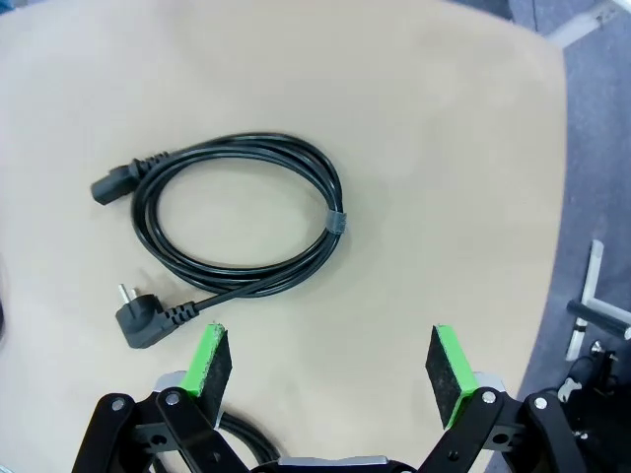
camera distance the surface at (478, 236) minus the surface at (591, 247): -896mm
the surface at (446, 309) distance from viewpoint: 249mm
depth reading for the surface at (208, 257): 250mm
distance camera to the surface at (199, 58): 236mm
